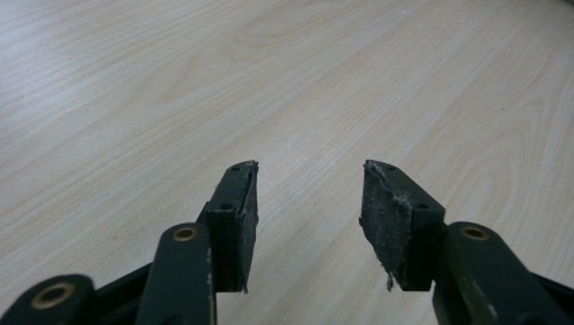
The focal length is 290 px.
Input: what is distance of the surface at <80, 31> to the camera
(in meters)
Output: 0.209 m
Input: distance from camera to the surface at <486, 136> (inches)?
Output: 8.0 in
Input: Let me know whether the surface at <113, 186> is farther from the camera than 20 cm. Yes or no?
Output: No
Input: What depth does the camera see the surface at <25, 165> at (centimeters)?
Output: 15.2 cm
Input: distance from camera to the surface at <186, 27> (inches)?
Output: 8.8 in
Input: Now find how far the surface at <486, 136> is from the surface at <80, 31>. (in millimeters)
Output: 297 mm
